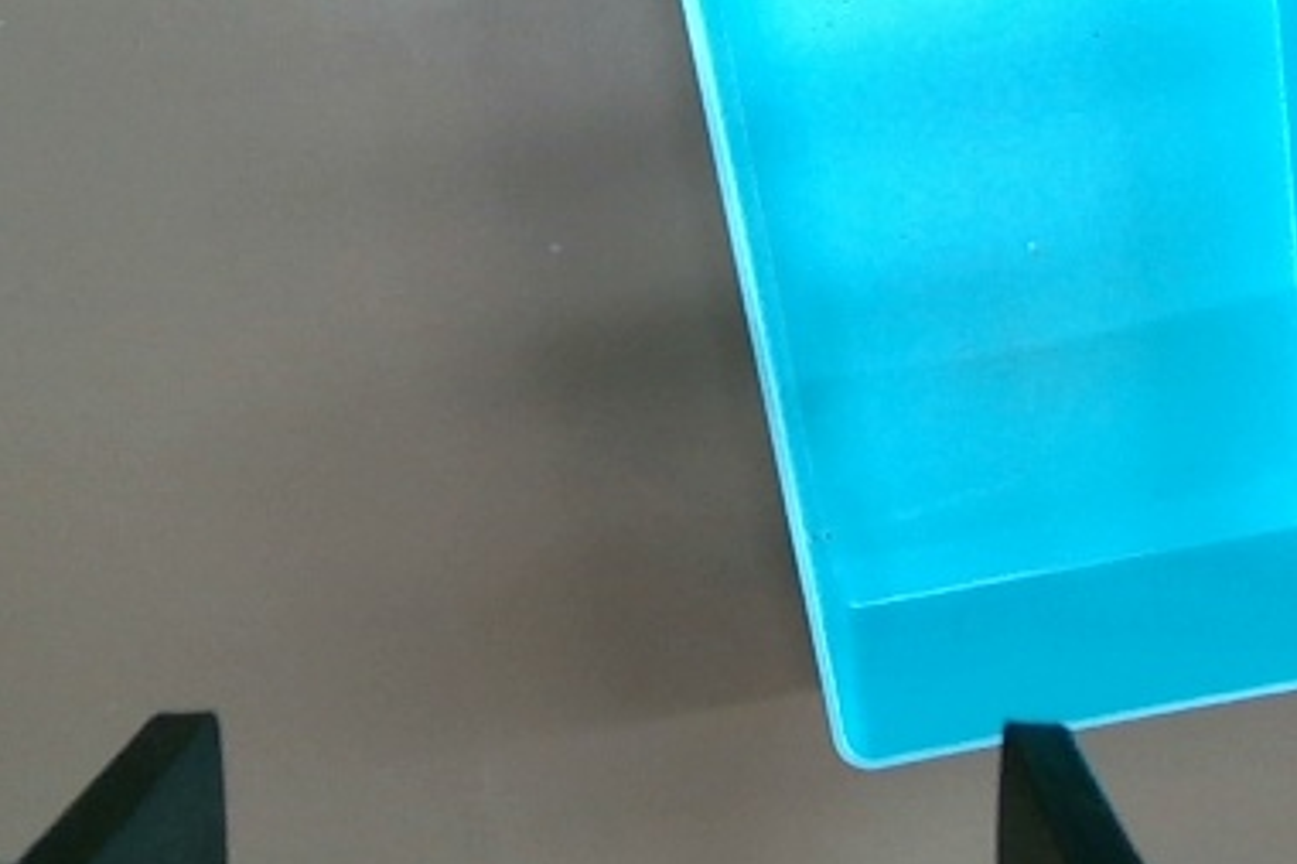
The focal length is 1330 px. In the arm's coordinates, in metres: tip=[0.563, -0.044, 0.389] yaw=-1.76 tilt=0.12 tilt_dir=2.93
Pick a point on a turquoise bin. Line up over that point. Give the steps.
Turquoise bin: pixel (1080, 148)
Where the gripper would land: (677, 196)
Error right in the image: about 0.165 m
Error up in the image: about 0.018 m
Image right, in the arm's axes = (cos(yaw), sin(yaw)) = (cos(-1.76), sin(-1.76)) = (-0.188, -0.982)
Image up, in the arm's axes = (-sin(yaw), cos(yaw)) = (0.982, -0.188)
Move = error right * image right + error up * image up = 0.165 * (-0.188, -0.982) + 0.018 * (0.982, -0.188) = (-0.013, -0.165) m
Target = tip + move = (0.563, -0.044) + (-0.013, -0.165) = (0.550, -0.209) m
Distance to move = sqrt((-0.013)^2 + (-0.165)^2) = 0.166 m
Lined up before moving (within 0.02 m)? 0.166 >= 0.02, so no
